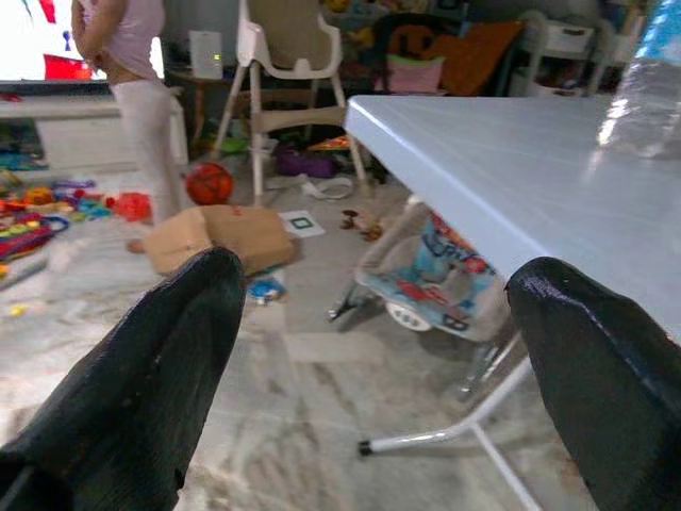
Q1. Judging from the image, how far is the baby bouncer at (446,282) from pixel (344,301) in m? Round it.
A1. Roughly 0.3 m

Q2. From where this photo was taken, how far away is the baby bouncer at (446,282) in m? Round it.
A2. Roughly 1.3 m

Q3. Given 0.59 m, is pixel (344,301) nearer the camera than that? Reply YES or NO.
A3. NO

